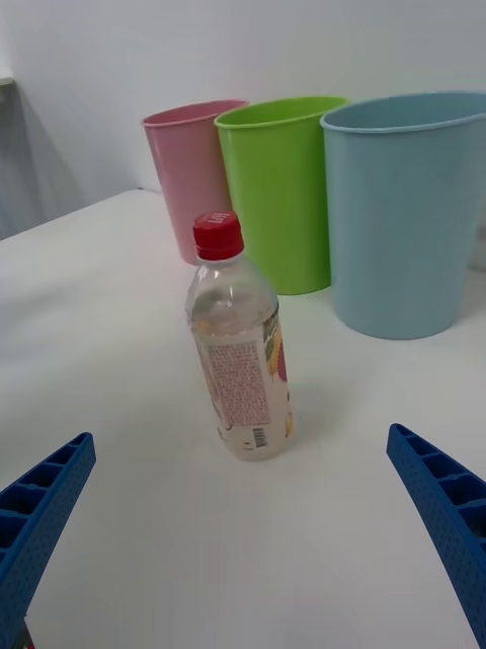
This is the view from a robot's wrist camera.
(1) What's the 3D distance the bottle @ [240, 339] to pixel [47, 42] (cm)? A rough figure will do.
Solution: From the bottle @ [240, 339] to pixel [47, 42] it is 127 centimetres.
(2) What's the 3D distance pixel [296, 255] to pixel [123, 628] (cm)? A rough figure will do.
Solution: From pixel [296, 255] to pixel [123, 628] it is 41 centimetres.
(3) What's the 3D distance pixel [382, 325] to pixel [271, 154] (cm)? A rough figure will do.
Solution: From pixel [382, 325] to pixel [271, 154] it is 22 centimetres.
(4) What's the 3D distance pixel [116, 112] to pixel [139, 493] (cm)? A rough figure will do.
Solution: From pixel [116, 112] to pixel [139, 493] it is 100 centimetres.
(5) Which is more close to camera, pixel [116, 112] or the bottle @ [240, 339]?
Solution: Weighing pixel [116, 112] against the bottle @ [240, 339] for camera distance, the nearer is the bottle @ [240, 339].
(6) What's the distance to pixel [123, 628] from the camera position (cm)? A rough figure will do.
Solution: The distance between the lens and pixel [123, 628] is 26 centimetres.
(7) How far away does pixel [139, 493] sit from the point where this was shot (cm)? A rough figure will do.
Solution: The distance from the camera to pixel [139, 493] comes out to 34 centimetres.
